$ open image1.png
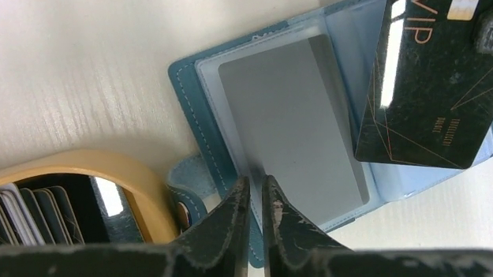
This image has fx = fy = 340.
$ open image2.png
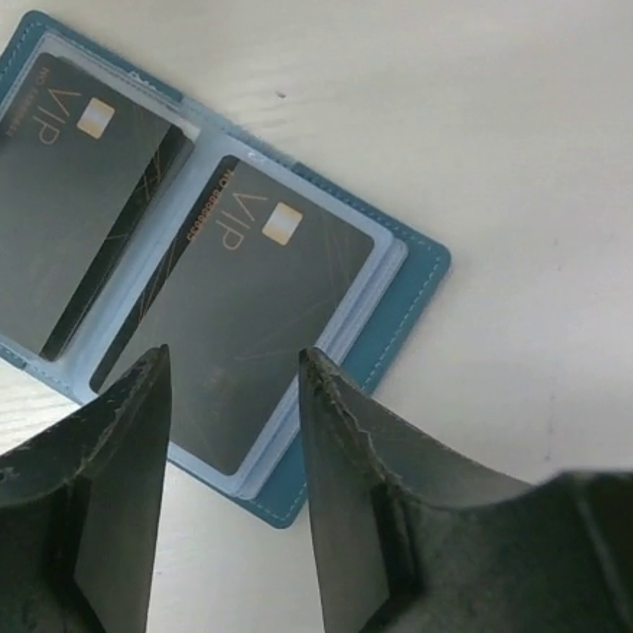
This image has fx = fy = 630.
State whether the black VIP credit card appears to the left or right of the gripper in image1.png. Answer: Right
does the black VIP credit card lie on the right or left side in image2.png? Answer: Left
